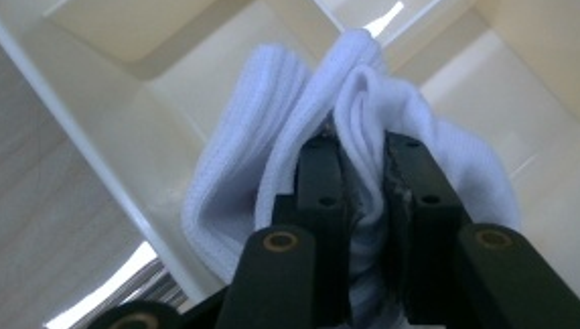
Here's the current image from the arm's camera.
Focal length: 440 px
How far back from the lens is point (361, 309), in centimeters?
Point (361, 309) sits about 8.8 centimeters away.
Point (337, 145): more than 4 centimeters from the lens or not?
Yes
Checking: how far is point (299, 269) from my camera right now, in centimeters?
Somewhere near 6.2 centimeters.
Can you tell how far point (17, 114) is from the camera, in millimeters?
I'd say 170 millimeters.
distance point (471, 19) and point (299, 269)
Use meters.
Estimated: 0.130 meters.
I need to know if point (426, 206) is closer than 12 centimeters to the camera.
Yes
